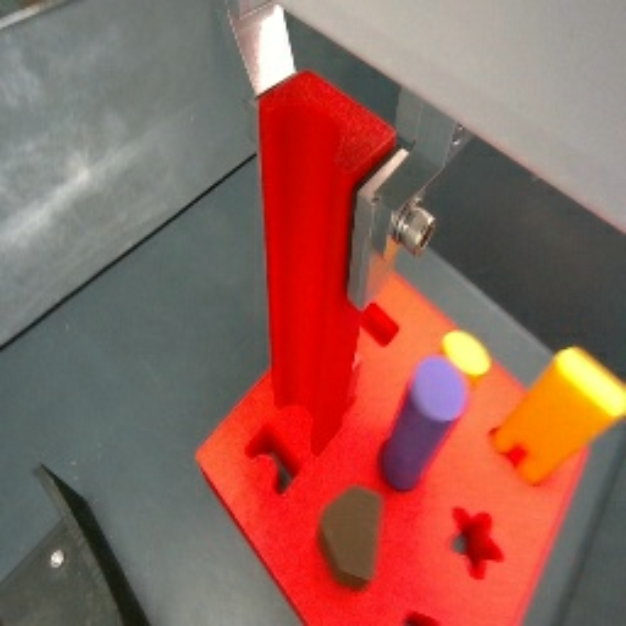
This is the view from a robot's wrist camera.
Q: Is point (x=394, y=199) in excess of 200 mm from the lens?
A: no
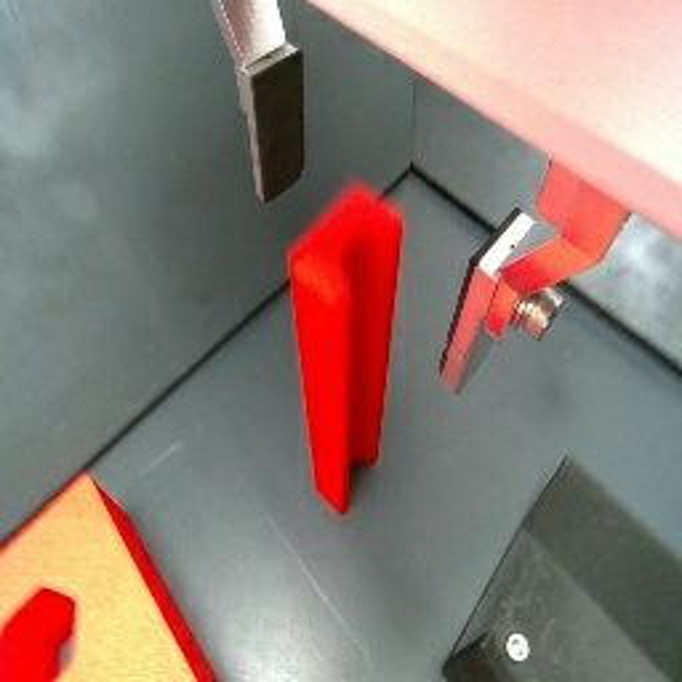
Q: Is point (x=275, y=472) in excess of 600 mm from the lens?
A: no
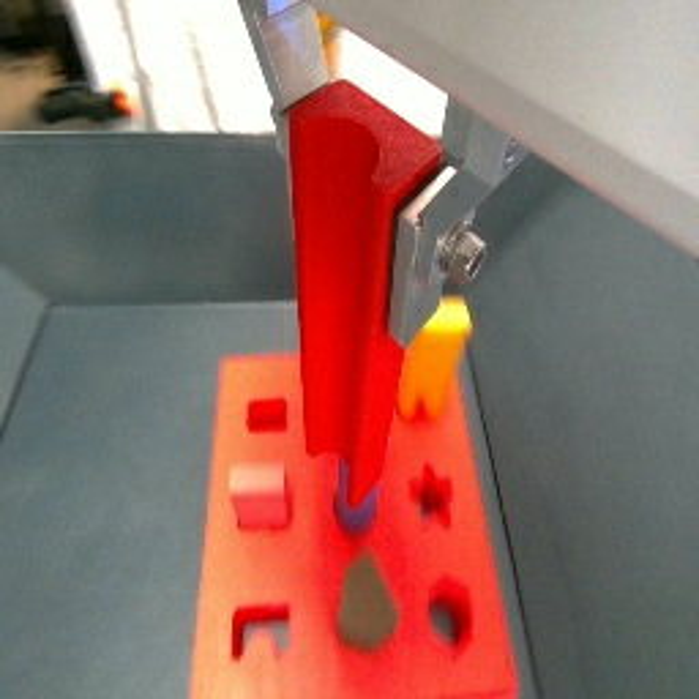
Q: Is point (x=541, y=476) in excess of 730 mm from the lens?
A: no
